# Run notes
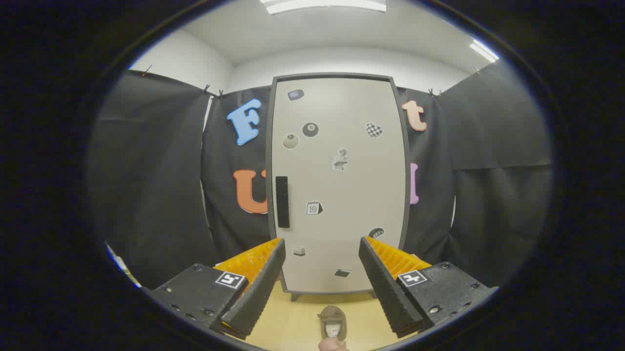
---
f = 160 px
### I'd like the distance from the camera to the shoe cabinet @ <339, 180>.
Around 37.2 centimeters.

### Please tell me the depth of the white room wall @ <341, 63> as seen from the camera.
Around 112.8 centimeters.

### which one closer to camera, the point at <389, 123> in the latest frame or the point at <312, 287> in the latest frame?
The point at <389, 123> in the latest frame.

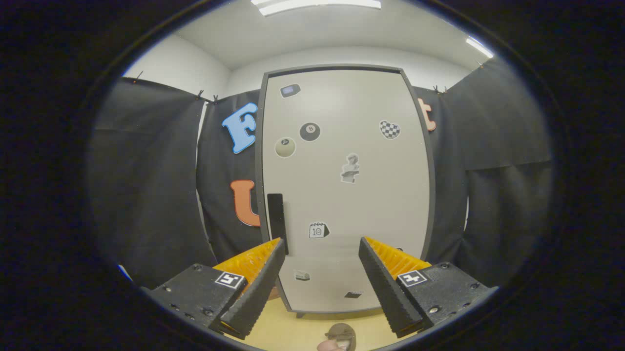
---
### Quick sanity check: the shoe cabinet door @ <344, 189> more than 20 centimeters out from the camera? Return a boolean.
True

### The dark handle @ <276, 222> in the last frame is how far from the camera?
Around 28.7 centimeters.

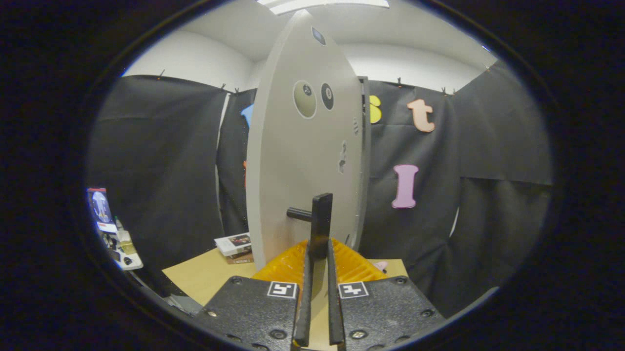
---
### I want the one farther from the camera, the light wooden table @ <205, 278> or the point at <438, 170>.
The point at <438, 170>.

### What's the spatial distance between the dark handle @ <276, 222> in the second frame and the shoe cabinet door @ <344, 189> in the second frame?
Around 14.4 centimeters.

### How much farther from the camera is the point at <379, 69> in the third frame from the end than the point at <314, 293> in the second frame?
74.7 centimeters.

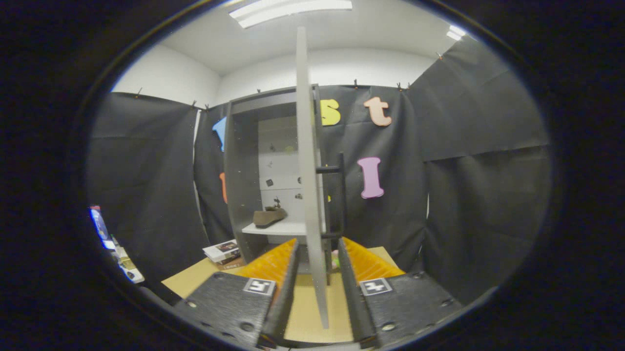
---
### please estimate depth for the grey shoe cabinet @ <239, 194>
Around 63.0 centimeters.

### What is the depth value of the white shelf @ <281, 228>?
Around 65.0 centimeters.

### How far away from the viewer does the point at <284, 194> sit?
Around 83.9 centimeters.

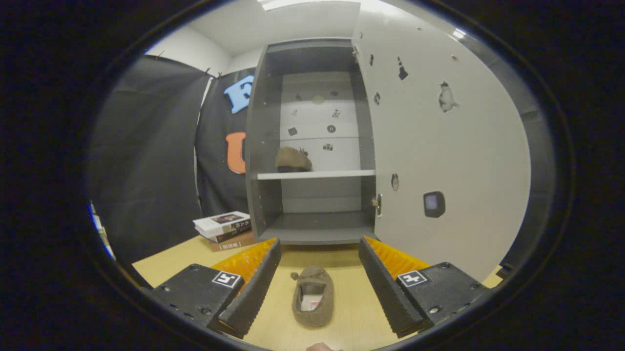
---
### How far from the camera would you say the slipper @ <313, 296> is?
Around 27.8 centimeters.

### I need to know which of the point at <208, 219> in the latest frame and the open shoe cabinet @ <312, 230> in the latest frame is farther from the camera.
The point at <208, 219> in the latest frame.

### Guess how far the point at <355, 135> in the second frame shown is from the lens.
Around 27.9 centimeters.

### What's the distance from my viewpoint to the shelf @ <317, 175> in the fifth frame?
Around 45.0 centimeters.

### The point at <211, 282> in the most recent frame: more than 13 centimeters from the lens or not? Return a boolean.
False

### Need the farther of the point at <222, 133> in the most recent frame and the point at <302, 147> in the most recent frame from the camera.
The point at <222, 133> in the most recent frame.

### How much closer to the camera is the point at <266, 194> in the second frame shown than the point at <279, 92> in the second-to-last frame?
23.1 centimeters.

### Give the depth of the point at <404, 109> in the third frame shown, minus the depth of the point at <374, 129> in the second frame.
56.0 centimeters.

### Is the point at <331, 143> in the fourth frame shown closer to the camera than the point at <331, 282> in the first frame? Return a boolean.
False

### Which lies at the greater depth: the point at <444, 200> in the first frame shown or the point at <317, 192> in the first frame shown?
The point at <444, 200> in the first frame shown.

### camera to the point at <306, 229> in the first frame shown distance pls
Around 39.4 centimeters.

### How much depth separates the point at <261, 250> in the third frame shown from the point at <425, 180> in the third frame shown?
Around 73.1 centimeters.

